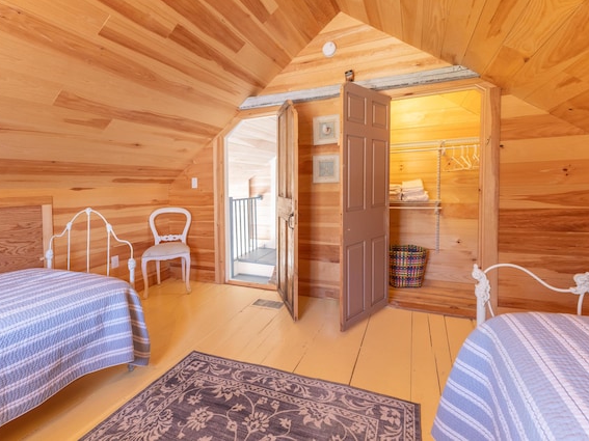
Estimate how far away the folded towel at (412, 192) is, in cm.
356.6
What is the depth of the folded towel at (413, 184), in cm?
361.5
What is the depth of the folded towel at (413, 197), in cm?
355.5
